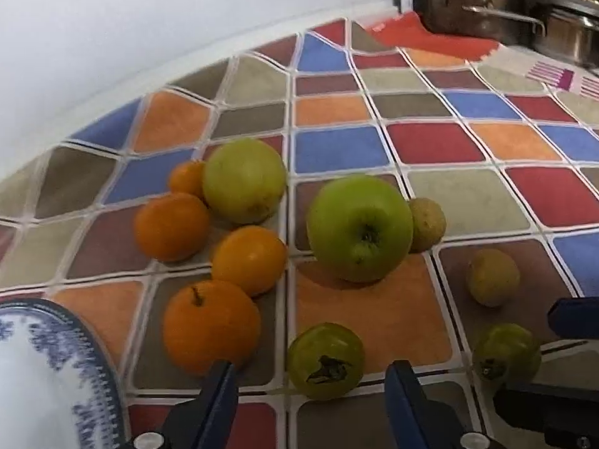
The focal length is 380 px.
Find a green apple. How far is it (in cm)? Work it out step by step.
Location: (358, 217)
Endpoints: (321, 189), (397, 265)
Span in the image = sqrt((397 - 321)^2 + (265 - 189)^2) = 107 px
Physical span: about 4.8 cm
Distance = focal length * physical span / span in the image = 380 * 4.8 / 107 = 17.0 cm
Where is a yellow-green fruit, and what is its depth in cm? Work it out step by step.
Location: (427, 215)
Endpoints: (427, 198), (429, 248)
Span in the image = sqrt((429 - 427)^2 + (248 - 198)^2) = 50 px
Physical span: about 2.6 cm
Distance = focal length * physical span / span in the image = 380 * 2.6 / 50 = 19.8 cm
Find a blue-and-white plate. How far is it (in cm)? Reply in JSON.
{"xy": [18, 381], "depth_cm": 15.3}
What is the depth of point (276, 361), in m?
0.161
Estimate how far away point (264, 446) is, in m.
0.135
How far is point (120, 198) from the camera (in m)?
0.266
